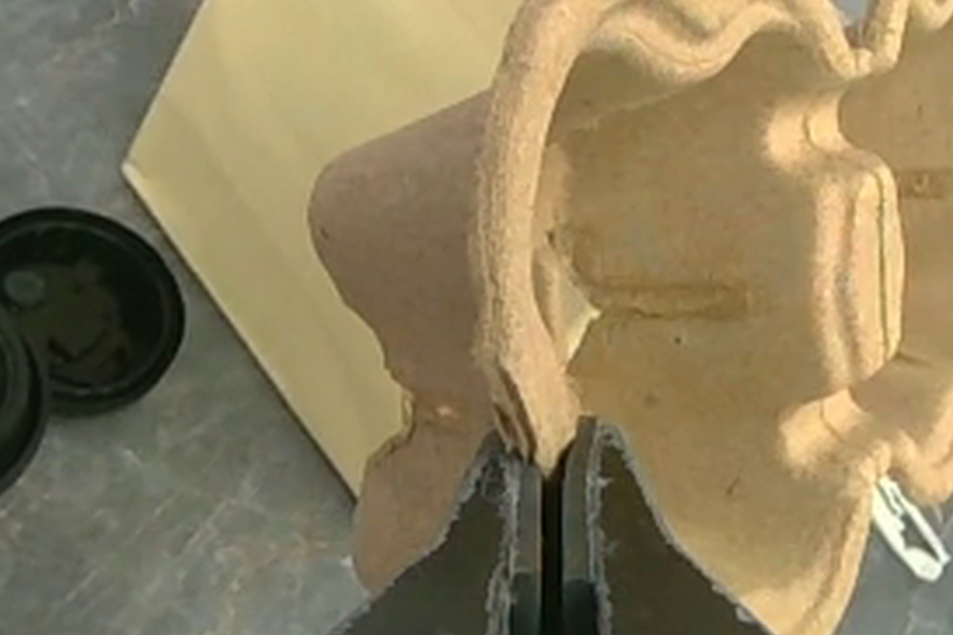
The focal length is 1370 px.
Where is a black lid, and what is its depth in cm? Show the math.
Location: (99, 305)
Opposite edges: (26, 215), (147, 390)
Size in pixels = √((147 - 26)² + (390 - 215)²) = 213 px
Real size ≈ 8.8 cm
Depth = focal length · real size / size in pixels = 1370 · 8.8 / 213 = 56.6 cm
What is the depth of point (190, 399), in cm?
59.1
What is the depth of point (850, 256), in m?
0.205
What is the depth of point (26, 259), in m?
0.565
